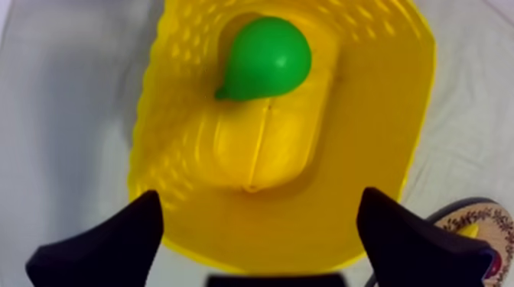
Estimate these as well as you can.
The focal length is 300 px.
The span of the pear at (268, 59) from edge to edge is 6 cm.
